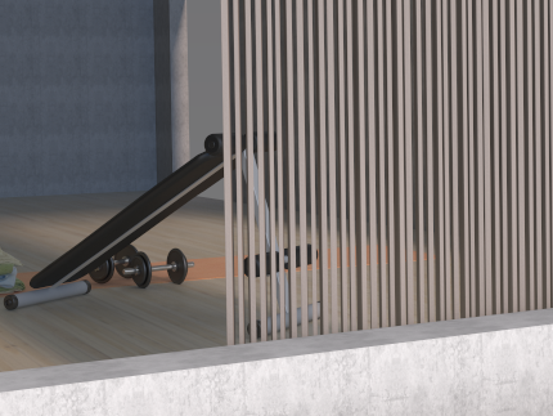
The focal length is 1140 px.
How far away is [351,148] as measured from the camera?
116 inches

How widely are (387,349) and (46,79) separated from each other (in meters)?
9.21

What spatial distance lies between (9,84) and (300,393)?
9.20 metres

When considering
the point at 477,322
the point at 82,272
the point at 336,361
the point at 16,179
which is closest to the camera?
the point at 336,361

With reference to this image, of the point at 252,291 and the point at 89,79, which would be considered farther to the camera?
the point at 89,79

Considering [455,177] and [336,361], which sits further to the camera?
[455,177]

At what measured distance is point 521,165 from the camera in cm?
321

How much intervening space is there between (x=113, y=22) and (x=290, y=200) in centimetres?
924

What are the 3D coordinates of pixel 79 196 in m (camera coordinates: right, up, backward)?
(-1.98, 0.12, -11.37)

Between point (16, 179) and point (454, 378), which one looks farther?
point (16, 179)

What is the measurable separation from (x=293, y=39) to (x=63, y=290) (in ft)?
15.1

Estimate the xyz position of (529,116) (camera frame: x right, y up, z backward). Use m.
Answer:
(0.71, 0.26, -3.21)

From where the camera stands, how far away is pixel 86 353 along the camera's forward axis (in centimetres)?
398

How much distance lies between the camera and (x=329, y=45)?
2906 millimetres

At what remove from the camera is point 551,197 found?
3281 millimetres

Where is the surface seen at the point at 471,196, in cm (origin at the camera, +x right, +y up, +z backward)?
(53, 3, -314)

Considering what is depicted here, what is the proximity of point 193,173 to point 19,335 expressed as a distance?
0.90m

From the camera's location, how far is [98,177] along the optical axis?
38.8ft

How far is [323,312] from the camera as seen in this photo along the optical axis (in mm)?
2953

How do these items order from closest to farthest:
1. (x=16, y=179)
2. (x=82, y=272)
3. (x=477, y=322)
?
1. (x=477, y=322)
2. (x=82, y=272)
3. (x=16, y=179)

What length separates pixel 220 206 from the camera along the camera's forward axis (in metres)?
9.89

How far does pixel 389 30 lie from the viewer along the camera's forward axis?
2982 mm

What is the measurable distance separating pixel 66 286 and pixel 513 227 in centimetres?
251
